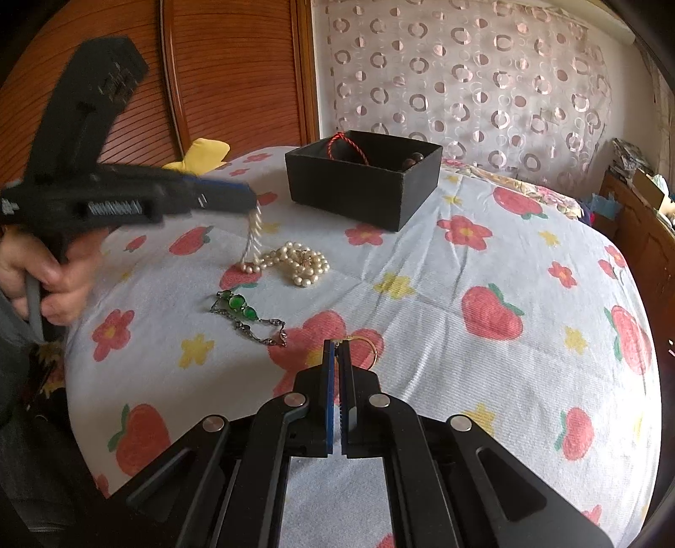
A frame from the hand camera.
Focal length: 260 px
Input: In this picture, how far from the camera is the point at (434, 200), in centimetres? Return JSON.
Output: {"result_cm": 26.6}
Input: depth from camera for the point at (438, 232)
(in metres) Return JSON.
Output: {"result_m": 0.221}
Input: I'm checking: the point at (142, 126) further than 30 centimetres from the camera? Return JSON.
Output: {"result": true}
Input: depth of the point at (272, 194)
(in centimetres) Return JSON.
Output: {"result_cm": 29.6}
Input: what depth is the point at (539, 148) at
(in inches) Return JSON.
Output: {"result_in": 49.6}
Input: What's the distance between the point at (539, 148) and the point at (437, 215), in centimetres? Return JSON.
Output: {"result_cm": 195.0}
